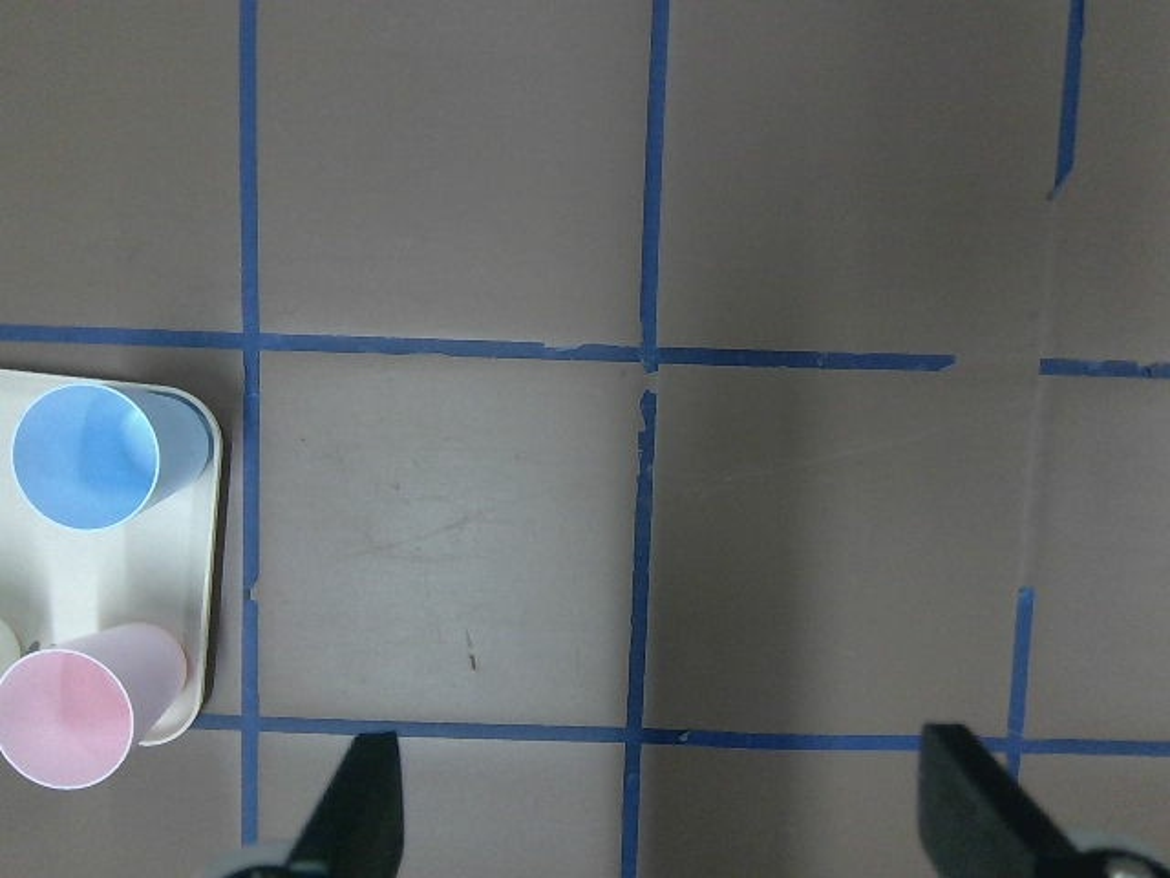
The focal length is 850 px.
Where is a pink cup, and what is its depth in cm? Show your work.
Pixel: (83, 699)
Edge pixels: (72, 640), (114, 771)
Apparent size = √((114 − 72)² + (771 − 640)²) = 138 px
True size ≈ 7.3 cm
Depth = focal length × true size ÷ apparent size = 850 × 7.3 ÷ 138 = 45.0 cm
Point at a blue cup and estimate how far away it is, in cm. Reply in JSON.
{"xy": [103, 452], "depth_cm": 49.5}
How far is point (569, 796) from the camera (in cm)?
54.2
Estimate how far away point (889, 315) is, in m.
0.514
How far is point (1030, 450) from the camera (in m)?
0.523
